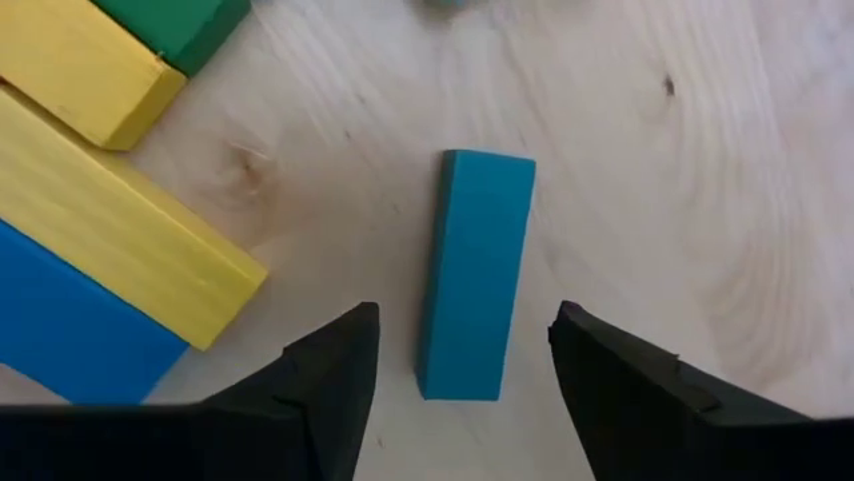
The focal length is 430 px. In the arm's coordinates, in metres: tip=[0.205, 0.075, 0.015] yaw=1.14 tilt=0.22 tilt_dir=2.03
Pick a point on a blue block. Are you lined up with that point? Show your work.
Blue block: pixel (487, 179)
Going straight down, the gripper lands at: (459, 299)
Offset right in the picture ~ 0.008 m
Offset up in the picture ~ 0.033 m
Picture right, in the arm's axes = (cos(yaw), sin(yaw)) = (cos(1.14), sin(1.14)) = (0.418, 0.909)
Picture up, in the arm's axes = (-sin(yaw), cos(yaw)) = (-0.909, 0.418)
Move = offset right * picture right + offset up * picture up = 0.008 * (0.418, 0.909) + 0.033 * (-0.909, 0.418) = (-0.027, 0.021) m
Goal = tip + move = (0.205, 0.075) + (-0.027, 0.021) = (0.178, 0.096) m
Distance to move = sqrt((-0.027)**2 + 0.021**2) = 0.034 m
Lined up (within 0.02 m)? 0.034 >= 0.02, so no
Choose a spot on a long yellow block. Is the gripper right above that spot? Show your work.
Long yellow block: pixel (82, 202)
Going straight down, the gripper lands at: (459, 299)
Offset right in the picture ~ -0.092 m
Offset up in the picture ~ 0.029 m
Picture right, in the arm's axes = (cos(yaw), sin(yaw)) = (cos(1.14), sin(1.14)) = (0.418, 0.909)
Picture up, in the arm's axes = (-sin(yaw), cos(yaw)) = (-0.909, 0.418)
Move = offset right * picture right + offset up * picture up = -0.092 * (0.418, 0.909) + 0.029 * (-0.909, 0.418) = (-0.065, -0.072) m
Goal = tip + move = (0.205, 0.075) + (-0.065, -0.072) = (0.140, 0.003) m
Distance to move = sqrt((-0.065)**2 + (-0.072)**2) = 0.097 m
Lined up (within 0.02 m)? 0.097 >= 0.02, so no
